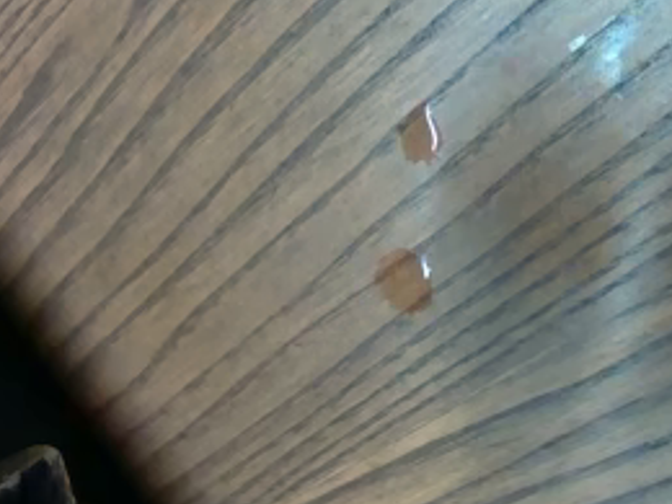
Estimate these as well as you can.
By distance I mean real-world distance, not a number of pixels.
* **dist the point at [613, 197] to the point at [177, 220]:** 10.1 cm
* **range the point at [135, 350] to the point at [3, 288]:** 4.3 cm
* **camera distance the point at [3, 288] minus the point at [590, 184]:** 8.5 cm
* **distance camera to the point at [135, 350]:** 22.1 cm
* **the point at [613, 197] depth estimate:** 15.0 cm
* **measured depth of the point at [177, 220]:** 20.2 cm
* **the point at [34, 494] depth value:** 9.7 cm
